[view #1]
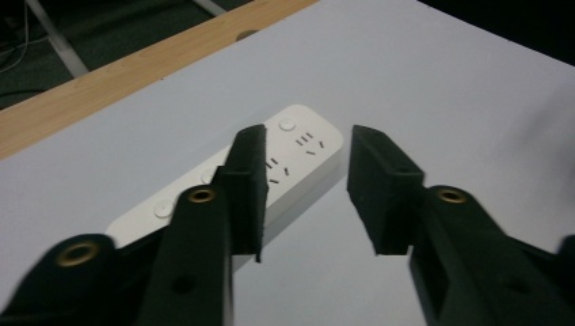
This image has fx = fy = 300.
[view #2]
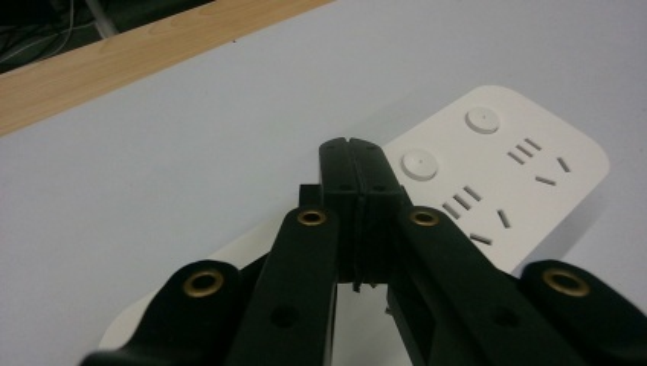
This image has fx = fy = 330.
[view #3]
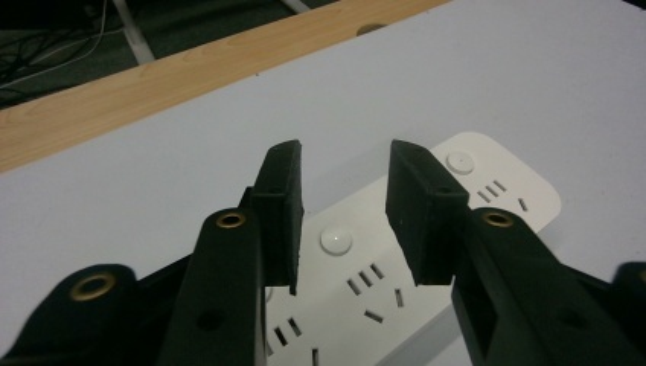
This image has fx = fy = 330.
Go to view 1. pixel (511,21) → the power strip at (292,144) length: 0.47 m
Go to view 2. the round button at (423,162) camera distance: 0.14 m
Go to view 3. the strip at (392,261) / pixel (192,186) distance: 0.13 m
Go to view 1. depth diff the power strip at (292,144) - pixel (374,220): 0.17 m
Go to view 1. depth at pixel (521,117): 0.33 m
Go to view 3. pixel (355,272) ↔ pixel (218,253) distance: 0.09 m
